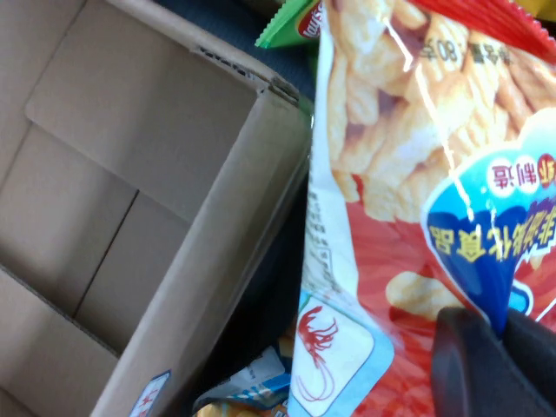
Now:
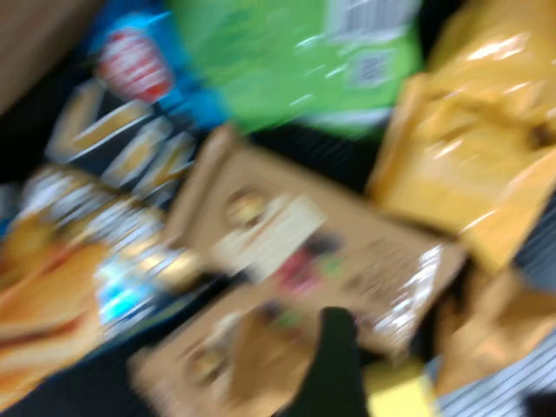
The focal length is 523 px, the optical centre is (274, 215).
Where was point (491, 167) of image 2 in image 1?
out of view
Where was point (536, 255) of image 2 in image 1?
out of view
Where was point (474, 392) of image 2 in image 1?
out of view
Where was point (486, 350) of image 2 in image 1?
out of view
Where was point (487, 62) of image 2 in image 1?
out of view
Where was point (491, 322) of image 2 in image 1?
out of view
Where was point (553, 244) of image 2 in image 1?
out of view
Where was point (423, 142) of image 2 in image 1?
out of view
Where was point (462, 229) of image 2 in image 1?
out of view
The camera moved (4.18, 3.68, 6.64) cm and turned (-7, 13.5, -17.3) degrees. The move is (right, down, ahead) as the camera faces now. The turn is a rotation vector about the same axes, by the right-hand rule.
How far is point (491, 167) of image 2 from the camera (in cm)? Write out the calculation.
Match in image 1: out of view, so can't triangulate
Depth by eye ~ 20.9 cm
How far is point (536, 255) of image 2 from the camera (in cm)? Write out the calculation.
Match in image 1: out of view, so can't triangulate
Depth by eye ~ 25.3 cm
